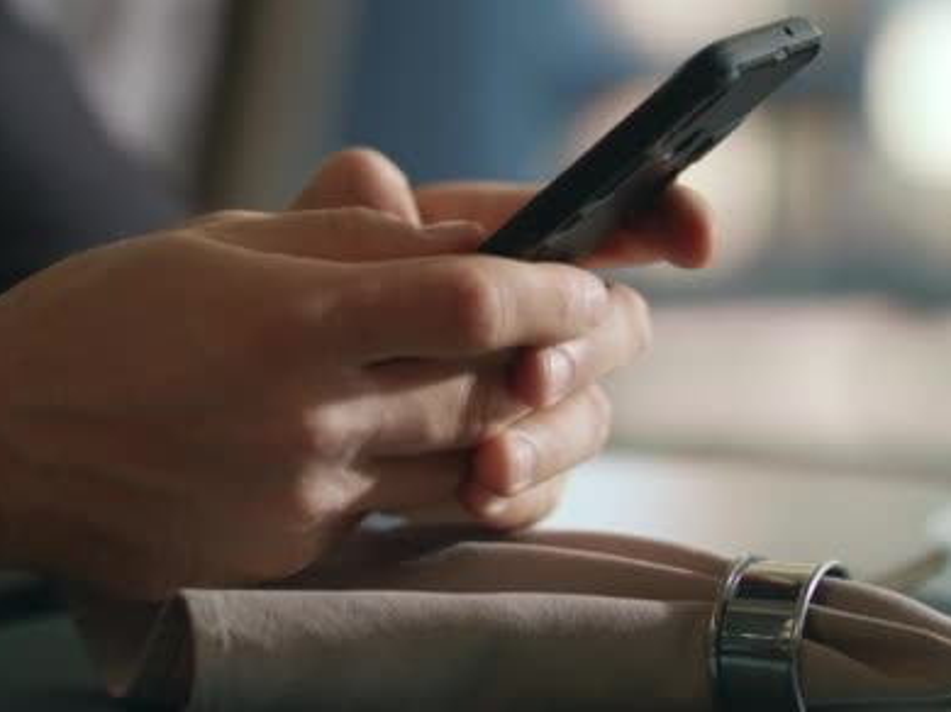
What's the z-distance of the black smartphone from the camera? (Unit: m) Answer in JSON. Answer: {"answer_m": 0.686}
